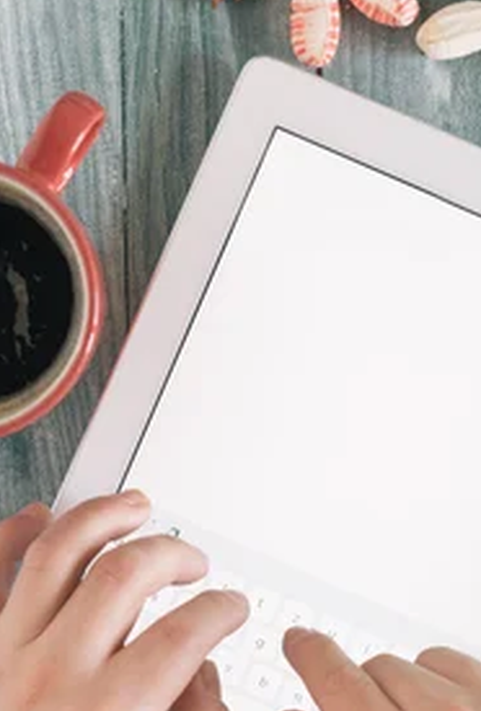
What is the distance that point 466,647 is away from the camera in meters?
0.70

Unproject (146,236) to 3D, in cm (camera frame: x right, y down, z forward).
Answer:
(-5, -6, 73)

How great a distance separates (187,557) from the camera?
0.59 metres

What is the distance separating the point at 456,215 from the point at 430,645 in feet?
0.67

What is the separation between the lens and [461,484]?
70cm

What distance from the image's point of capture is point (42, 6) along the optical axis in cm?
72

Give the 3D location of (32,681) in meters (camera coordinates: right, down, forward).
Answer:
(-0.08, 0.13, 0.57)

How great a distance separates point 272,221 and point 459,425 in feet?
0.43

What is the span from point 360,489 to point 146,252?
0.16 metres

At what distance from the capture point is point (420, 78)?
732 millimetres

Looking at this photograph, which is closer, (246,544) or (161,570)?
(161,570)

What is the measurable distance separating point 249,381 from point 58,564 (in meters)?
0.15

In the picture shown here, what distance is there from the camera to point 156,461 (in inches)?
27.0

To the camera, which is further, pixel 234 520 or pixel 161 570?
pixel 234 520

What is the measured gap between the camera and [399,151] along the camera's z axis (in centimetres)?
68

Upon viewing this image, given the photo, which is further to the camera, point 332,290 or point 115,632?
point 332,290

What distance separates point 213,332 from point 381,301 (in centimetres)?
8

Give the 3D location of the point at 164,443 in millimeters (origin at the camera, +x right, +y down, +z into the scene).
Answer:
(-36, 41, 687)

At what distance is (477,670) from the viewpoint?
1.97 feet

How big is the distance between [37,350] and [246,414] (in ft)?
0.37

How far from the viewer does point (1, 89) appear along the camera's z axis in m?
0.72
